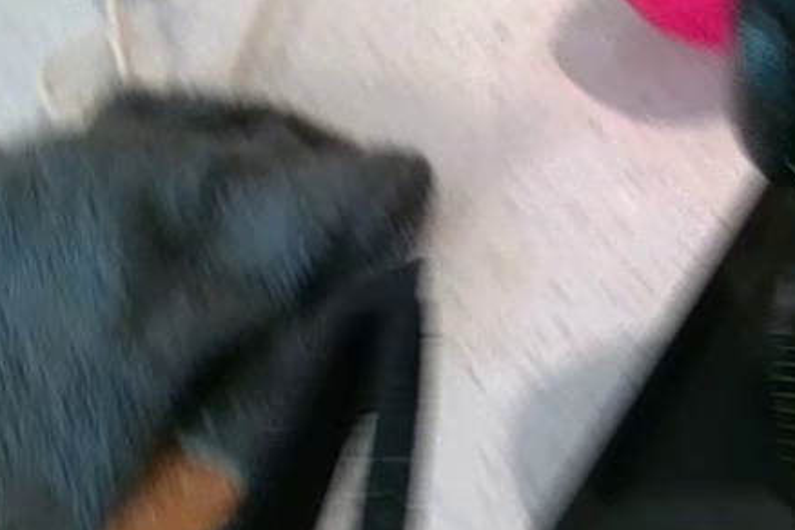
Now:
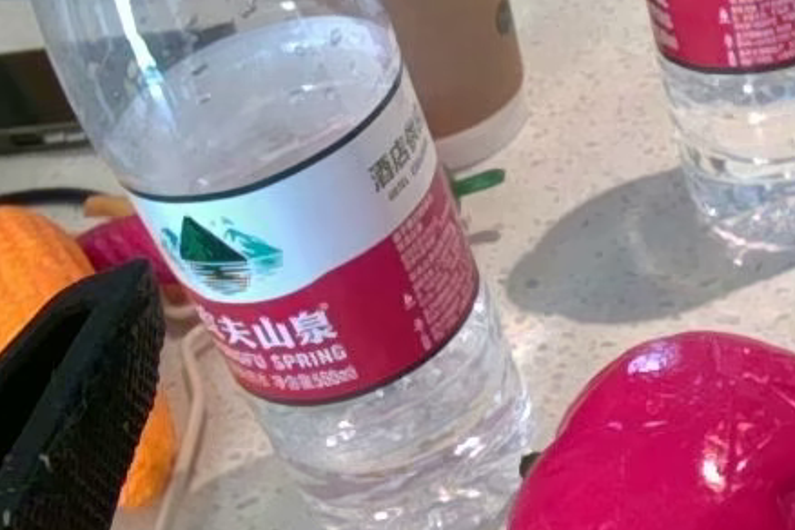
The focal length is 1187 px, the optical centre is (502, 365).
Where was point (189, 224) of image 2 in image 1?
out of view
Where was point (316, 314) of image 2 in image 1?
out of view
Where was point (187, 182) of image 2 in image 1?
out of view
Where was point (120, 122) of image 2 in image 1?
out of view
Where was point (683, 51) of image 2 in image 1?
out of view
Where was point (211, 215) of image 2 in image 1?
out of view
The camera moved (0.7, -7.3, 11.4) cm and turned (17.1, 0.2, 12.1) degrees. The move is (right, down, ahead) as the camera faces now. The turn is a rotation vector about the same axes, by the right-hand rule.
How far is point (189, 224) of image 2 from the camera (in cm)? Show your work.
Same point in image 1: out of view, so can't triangulate
Depth ~ 22.8 cm
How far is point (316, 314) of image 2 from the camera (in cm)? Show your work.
Same point in image 1: out of view, so can't triangulate
Depth ~ 24.1 cm
